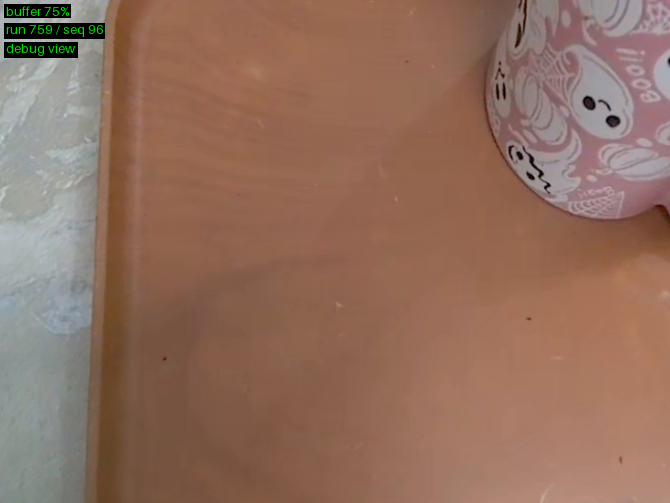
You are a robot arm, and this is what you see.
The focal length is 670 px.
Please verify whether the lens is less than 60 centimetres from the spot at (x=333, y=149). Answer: yes
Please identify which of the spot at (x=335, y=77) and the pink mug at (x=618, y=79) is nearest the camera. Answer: the pink mug at (x=618, y=79)
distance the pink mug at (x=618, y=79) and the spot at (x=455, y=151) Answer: 8.4 centimetres
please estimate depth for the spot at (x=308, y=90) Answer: 24.9 centimetres
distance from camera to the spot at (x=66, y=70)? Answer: 25.1 centimetres
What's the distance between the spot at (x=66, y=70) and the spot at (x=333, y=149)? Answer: 9.0 centimetres
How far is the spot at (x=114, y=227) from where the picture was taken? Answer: 23.1 centimetres
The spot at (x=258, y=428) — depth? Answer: 22.0 centimetres
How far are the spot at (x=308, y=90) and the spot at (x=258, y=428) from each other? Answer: 10.8 centimetres
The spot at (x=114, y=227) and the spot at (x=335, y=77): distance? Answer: 8.6 centimetres
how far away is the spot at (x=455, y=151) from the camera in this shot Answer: 24.4 centimetres
